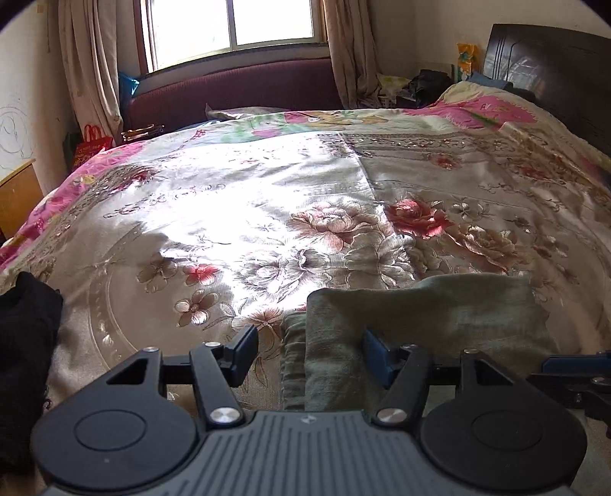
I want to know how far pixel (211, 396) is from the camera. Report lengths in cm. Reply in plain English.
Answer: Its depth is about 6.7 cm.
what's the real distance pixel (265, 293) to pixel (448, 470)
Report lengths in cm. Reply in plain English.
Answer: Looks like 21.4 cm.
Point to the bed, then give the depth in cm.
Answer: (237, 214), 37.5 cm
